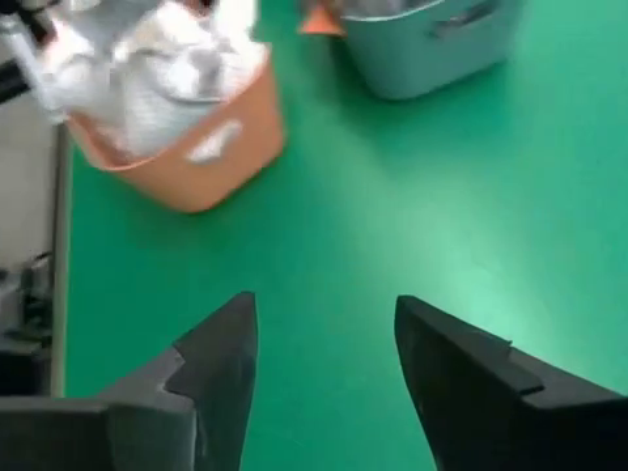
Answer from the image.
> Could you check which is nearer to the camera, the spot at column 491, row 419 or the spot at column 212, row 148?
The spot at column 491, row 419, I think.
> Which of the spot at column 162, row 365 or the spot at column 203, row 52 is the shorter distance from the camera?
The spot at column 162, row 365 is nearer the lens.
> Give me the depth of the spot at column 476, row 450. (Unit: metres)
Estimated at 0.071 meters.
> Check if the spot at column 329, row 381 is closer to camera than the spot at column 29, row 213.
Yes.
> Based on this photo, what's the distance between the spot at column 29, row 213 and the spot at column 491, row 419 in metres?
About 2.171 meters apart.
